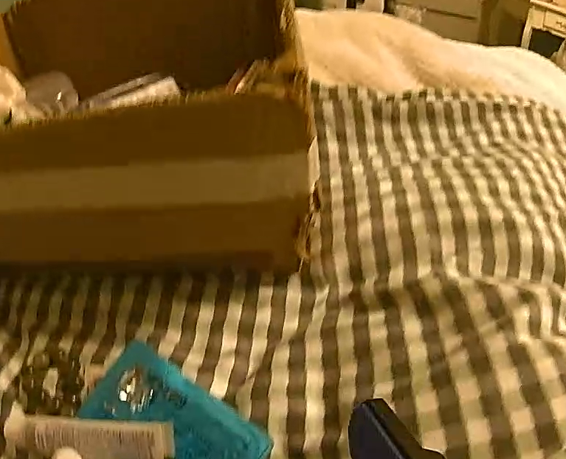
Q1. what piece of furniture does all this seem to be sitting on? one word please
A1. bed

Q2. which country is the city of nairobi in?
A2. nairobi is in kenya.

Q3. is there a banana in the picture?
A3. no, there isn't

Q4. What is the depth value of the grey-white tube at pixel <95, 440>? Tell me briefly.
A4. In this image, the depth of the grey-white tube at pixel <95, 440> is roughly 183 millimeters.

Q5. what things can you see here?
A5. there's a worn cardboard box with stuff in it, a pale tube, a flat blue item, a beaded-looking thing, a dark object at the bottom edge, a checked cover and a cream fluffy blanket.

